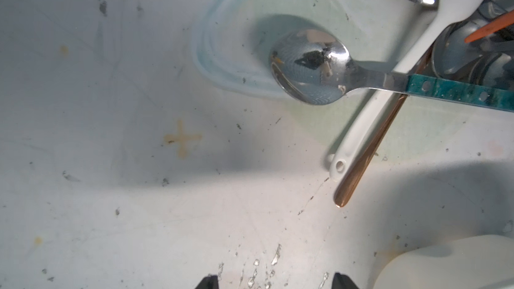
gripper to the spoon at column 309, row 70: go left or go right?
Right.
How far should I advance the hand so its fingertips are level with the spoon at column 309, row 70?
0.077 meters.
